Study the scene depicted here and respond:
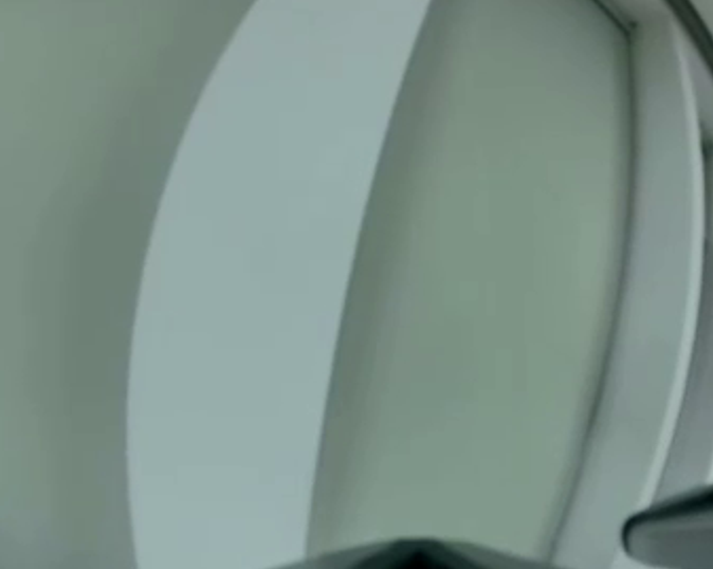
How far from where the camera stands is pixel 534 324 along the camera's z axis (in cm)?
64.1

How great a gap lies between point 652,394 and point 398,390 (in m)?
0.678

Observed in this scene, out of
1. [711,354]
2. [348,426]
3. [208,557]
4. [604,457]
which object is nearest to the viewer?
[208,557]

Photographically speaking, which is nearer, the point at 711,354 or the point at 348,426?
the point at 348,426

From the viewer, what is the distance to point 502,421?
1.943 ft

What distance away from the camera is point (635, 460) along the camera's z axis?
0.529 meters

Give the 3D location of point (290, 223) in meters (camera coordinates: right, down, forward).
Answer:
(-0.069, -0.066, 0.352)

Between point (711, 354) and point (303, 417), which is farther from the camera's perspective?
point (711, 354)

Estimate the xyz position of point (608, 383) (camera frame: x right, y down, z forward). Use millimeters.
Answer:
(700, 239, 688)

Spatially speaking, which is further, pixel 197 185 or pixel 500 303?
pixel 500 303

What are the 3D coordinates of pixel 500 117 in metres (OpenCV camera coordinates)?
(0.299, -0.389, 0.670)

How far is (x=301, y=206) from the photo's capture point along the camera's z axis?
358 mm

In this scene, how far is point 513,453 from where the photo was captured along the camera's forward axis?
0.594 m

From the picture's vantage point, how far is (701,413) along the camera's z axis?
0.855 meters

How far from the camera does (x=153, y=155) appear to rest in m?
0.465

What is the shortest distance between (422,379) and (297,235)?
347 millimetres

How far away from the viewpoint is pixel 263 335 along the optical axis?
330 mm

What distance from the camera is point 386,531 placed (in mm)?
491

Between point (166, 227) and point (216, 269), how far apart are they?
2.64 inches

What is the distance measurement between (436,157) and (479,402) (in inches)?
19.37

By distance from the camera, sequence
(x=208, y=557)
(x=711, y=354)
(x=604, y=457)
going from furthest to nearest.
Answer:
(x=711, y=354) → (x=604, y=457) → (x=208, y=557)

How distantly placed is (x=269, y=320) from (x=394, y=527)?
489 mm

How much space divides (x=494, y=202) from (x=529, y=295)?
8.45 inches
